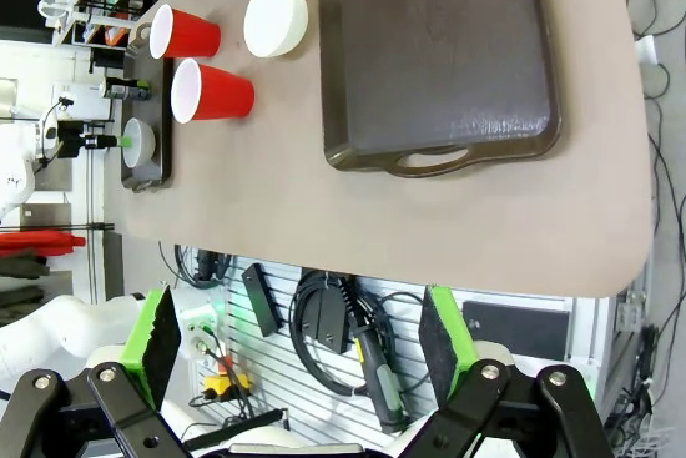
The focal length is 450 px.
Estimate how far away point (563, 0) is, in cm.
33.5
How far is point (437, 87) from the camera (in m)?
0.45
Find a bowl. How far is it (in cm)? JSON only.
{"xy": [277, 14], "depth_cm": 59.1}
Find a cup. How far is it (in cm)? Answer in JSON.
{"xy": [205, 91], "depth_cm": 64.0}
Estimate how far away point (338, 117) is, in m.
0.54
